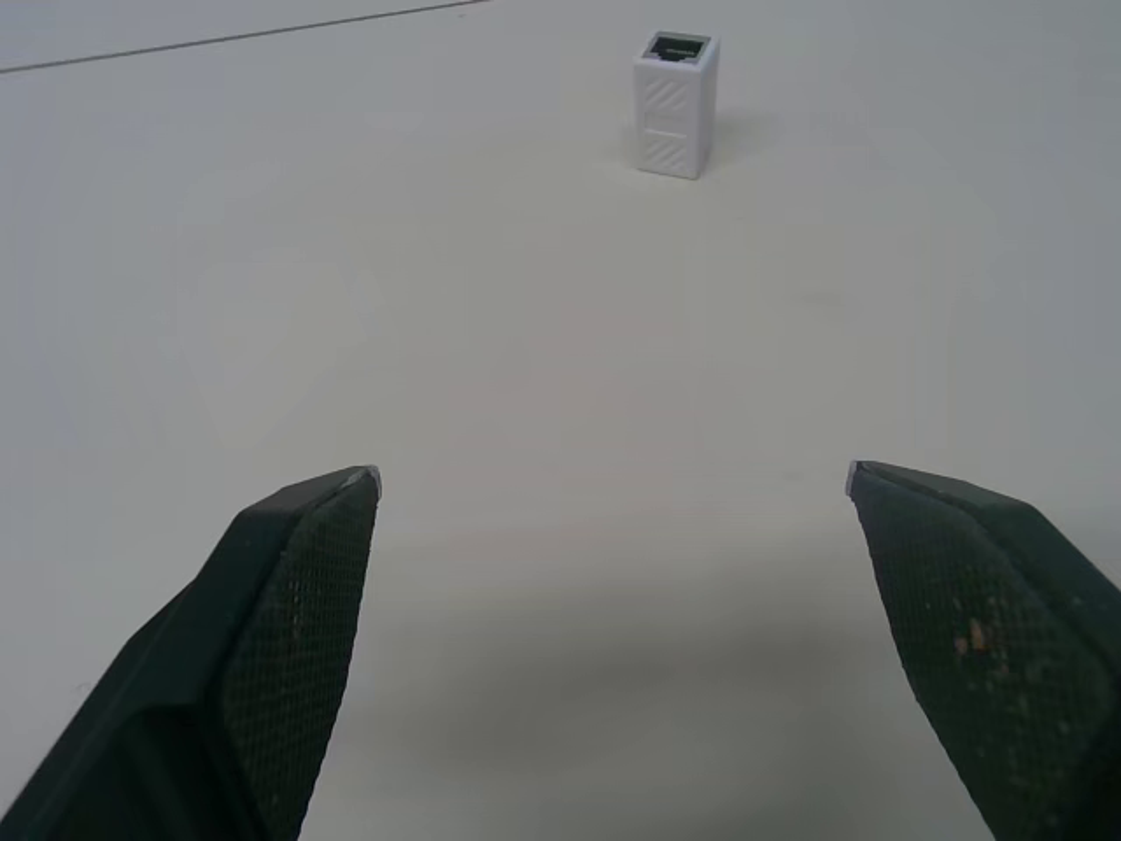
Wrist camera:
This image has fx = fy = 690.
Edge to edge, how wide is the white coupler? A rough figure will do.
2 cm
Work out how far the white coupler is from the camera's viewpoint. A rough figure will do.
20 cm
